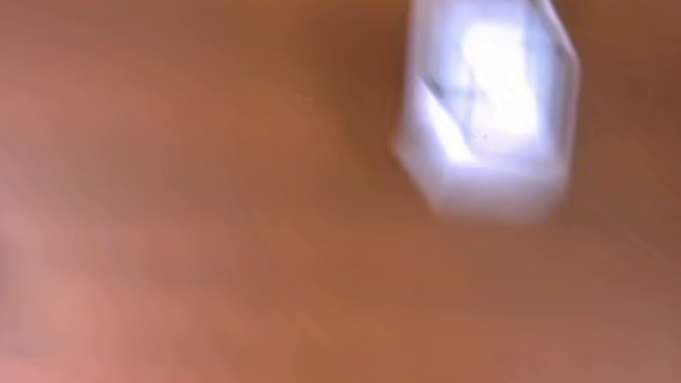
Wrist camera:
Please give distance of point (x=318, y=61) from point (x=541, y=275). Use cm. about 24.1 cm
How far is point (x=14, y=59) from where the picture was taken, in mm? about 476 mm
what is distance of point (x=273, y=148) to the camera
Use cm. about 47.8 cm
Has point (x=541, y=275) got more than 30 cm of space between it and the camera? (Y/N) Y
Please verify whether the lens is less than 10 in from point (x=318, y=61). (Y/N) N
